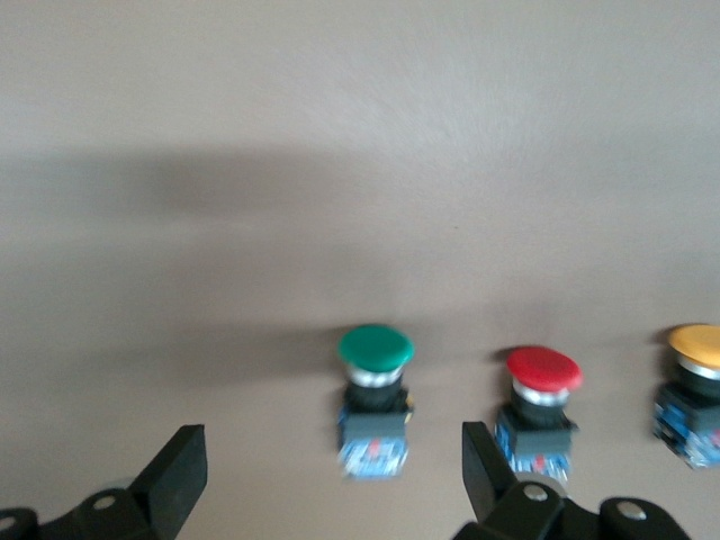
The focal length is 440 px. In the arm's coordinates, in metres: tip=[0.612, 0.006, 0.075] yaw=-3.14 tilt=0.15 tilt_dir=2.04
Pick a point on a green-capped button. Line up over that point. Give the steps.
Green-capped button: at (375, 396)
Where the gripper would land: (331, 345)
Offset right in the image ≈ 0.021 m
Offset up in the image ≈ -0.017 m
Image right, in the arm's axes = (cos(yaw), sin(yaw)) = (cos(-3.14), sin(-3.14)) = (-1.000, -0.002)
Image up, in the arm's axes = (-sin(yaw), cos(yaw)) = (0.002, -1.000)
Move = offset right × image right + offset up × image up = 0.021 × (-1.000, -0.002) + (-0.017) × (0.002, -1.000) = (-0.021, 0.017) m
Target = tip + move = (0.612, 0.006) + (-0.021, 0.017) = (0.591, 0.023) m
Distance to move = √((-0.021)² + 0.017²) = 0.027 m
Lined up before moving (within 0.02 m)? 0.027 ≥ 0.02, so no
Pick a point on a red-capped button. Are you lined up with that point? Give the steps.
Red-capped button: at (542, 388)
Where the gripper would land: (331, 345)
Offset right in the image ≈ 0.107 m
Offset up in the image ≈ -0.016 m
Image right, in the arm's axes = (cos(yaw), sin(yaw)) = (cos(-3.14), sin(-3.14)) = (-1.000, -0.002)
Image up, in the arm's axes = (-sin(yaw), cos(yaw)) = (0.002, -1.000)
Move = offset right × image right + offset up × image up = 0.107 × (-1.000, -0.002) + (-0.016) × (0.002, -1.000) = (-0.107, 0.016) m
Target = tip + move = (0.612, 0.006) + (-0.107, 0.016) = (0.505, 0.022) m
Distance to move = √((-0.107)² + 0.016²) = 0.108 m
Lined up (within 0.02 m)? 0.108 ≥ 0.02, so no
